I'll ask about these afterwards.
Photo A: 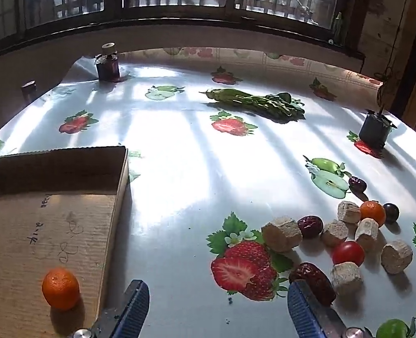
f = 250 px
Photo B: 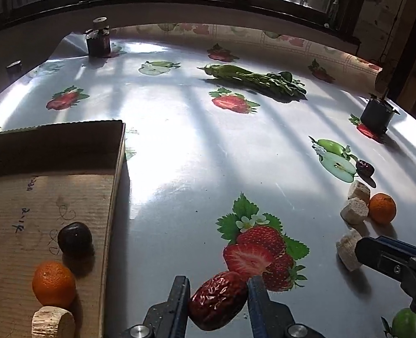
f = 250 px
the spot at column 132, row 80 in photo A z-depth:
587 mm
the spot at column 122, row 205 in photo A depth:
253 mm
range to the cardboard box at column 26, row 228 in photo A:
213 mm
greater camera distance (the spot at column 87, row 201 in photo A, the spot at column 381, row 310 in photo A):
The spot at column 87, row 201 in photo A
